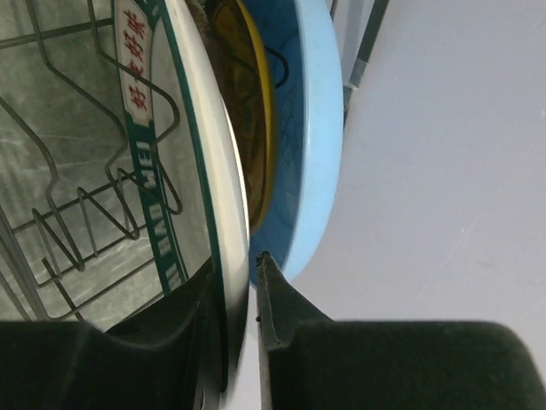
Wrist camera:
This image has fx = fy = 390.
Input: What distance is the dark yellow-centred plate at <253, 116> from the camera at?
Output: It's roughly 18.6cm from the lens.
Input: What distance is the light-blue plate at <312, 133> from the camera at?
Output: It's roughly 15.6cm from the lens.
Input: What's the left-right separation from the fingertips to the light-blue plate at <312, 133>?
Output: For the light-blue plate at <312, 133>: 2.8cm to the right.
